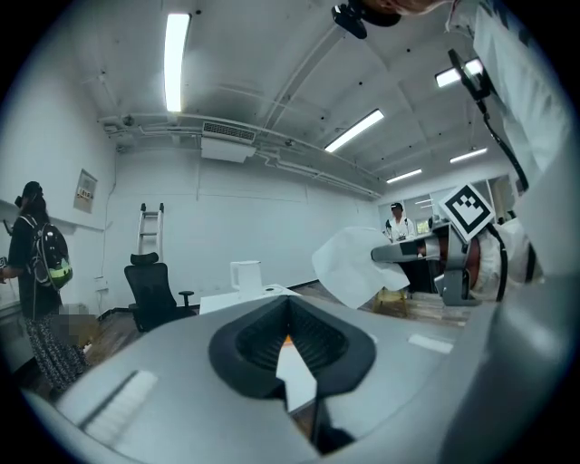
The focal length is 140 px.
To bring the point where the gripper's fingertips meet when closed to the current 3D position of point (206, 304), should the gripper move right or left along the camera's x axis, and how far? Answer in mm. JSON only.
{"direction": "left", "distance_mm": 493}

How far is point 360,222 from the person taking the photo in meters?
4.399

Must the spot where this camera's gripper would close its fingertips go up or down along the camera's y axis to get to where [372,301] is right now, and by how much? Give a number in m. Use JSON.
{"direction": "down", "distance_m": 1.072}

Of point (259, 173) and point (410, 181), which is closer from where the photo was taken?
point (259, 173)

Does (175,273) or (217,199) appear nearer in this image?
(175,273)

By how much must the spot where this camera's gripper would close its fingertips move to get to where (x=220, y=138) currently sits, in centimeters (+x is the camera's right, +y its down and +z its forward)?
(-106.6, -153.6, 169.3)

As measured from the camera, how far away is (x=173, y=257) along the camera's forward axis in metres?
1.881

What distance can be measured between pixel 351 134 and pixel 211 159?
2566 millimetres

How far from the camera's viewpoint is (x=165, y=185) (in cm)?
187.7

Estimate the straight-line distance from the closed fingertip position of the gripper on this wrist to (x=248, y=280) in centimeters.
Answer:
72.5

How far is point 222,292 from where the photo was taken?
2229 mm

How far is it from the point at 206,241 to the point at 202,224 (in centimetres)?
31.0

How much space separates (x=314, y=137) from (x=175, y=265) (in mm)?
3871

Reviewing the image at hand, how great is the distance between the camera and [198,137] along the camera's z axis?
1883 mm

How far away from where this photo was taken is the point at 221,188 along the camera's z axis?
239.8cm

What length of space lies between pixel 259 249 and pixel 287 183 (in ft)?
5.468

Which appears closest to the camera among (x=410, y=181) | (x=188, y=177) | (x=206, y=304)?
(x=206, y=304)

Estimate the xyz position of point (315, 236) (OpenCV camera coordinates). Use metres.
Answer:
(0.704, 0.116, 3.360)

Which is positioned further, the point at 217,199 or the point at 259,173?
the point at 259,173

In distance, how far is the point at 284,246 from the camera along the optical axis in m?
2.913

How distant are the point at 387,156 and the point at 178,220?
18.665 feet

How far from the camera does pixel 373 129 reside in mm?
2448

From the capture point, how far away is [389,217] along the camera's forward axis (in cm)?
452.4

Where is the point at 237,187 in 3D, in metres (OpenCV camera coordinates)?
(-0.979, -0.878, 2.555)

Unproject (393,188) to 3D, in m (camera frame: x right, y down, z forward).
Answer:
(3.966, -1.590, 4.251)

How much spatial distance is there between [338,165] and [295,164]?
74.93 inches

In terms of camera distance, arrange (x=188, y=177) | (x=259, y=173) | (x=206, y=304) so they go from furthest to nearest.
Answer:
(x=259, y=173), (x=188, y=177), (x=206, y=304)
